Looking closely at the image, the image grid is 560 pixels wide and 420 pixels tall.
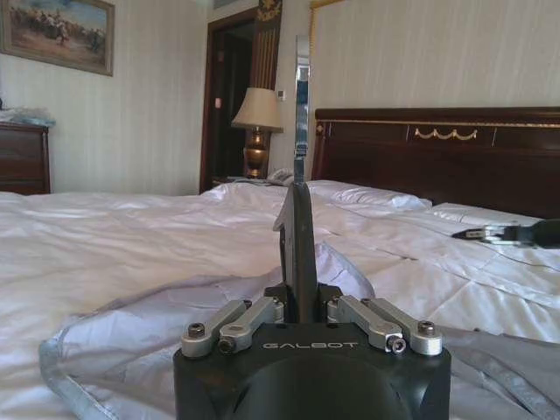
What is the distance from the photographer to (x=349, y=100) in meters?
2.483

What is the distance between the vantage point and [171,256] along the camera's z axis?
2.726 feet

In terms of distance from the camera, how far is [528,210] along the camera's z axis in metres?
1.706

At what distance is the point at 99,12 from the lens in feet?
9.994

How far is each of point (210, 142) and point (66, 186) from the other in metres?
1.524

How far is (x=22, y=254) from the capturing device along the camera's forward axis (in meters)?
0.759

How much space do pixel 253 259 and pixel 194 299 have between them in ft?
1.156

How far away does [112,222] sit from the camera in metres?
1.104

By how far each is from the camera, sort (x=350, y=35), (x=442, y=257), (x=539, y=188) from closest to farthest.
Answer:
1. (x=442, y=257)
2. (x=539, y=188)
3. (x=350, y=35)

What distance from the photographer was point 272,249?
3.198 ft

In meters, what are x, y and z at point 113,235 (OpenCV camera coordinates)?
(-0.474, 0.061, 0.966)

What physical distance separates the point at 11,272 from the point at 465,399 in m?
0.789

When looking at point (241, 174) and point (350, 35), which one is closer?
point (350, 35)

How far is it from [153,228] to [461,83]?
1.825 m

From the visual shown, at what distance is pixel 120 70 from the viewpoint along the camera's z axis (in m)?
3.269

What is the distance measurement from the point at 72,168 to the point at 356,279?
3274 mm

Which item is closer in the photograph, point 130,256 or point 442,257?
point 130,256

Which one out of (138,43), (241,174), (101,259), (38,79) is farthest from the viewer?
(241,174)

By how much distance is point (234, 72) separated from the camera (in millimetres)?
3842

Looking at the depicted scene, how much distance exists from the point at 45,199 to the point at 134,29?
264.2cm

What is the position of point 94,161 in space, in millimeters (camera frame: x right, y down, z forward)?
(-1793, -507, 3289)

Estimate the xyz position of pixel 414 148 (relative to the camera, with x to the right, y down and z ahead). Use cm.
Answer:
(81.4, -40.5, 211.0)

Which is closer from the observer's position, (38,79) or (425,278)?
(425,278)
